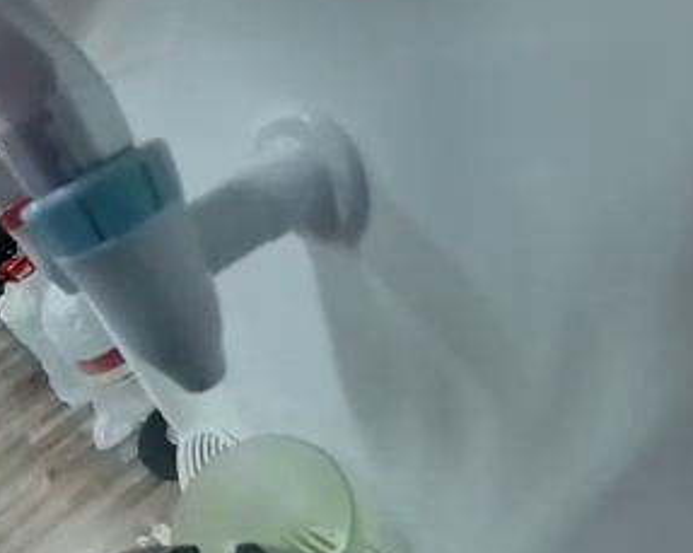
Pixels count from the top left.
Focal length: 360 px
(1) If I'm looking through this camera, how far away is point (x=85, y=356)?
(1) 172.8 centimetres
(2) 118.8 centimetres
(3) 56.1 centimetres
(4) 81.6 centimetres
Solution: 4
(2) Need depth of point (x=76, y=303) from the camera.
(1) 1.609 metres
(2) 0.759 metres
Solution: 2
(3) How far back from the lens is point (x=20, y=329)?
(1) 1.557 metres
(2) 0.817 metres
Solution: 2
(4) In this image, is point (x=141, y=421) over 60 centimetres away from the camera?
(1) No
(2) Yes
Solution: 2
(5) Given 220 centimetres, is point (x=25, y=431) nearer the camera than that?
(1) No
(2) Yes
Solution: 2
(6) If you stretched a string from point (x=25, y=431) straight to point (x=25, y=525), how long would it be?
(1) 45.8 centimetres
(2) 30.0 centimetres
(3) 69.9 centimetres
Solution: 1
